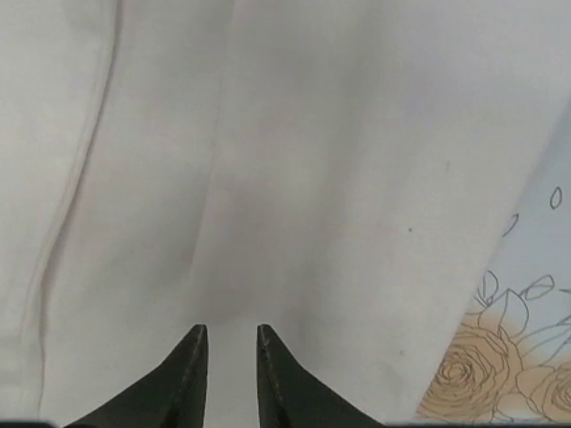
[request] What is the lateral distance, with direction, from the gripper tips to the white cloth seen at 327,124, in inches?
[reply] 1.1 right
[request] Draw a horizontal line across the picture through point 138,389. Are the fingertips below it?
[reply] no
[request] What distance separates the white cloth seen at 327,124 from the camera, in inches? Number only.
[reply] 6.1
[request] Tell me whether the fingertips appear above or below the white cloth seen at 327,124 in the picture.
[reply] below
